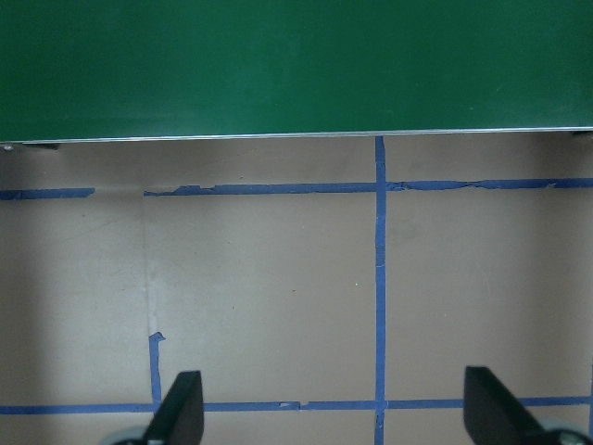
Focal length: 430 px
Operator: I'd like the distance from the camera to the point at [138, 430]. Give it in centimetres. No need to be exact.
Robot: 48 cm
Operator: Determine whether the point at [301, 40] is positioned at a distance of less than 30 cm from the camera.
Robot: No
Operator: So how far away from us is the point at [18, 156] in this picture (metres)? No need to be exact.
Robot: 0.45 m
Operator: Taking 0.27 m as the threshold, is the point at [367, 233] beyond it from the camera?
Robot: Yes
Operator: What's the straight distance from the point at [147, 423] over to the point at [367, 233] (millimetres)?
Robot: 323 mm
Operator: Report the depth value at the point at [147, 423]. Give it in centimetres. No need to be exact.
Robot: 48 cm
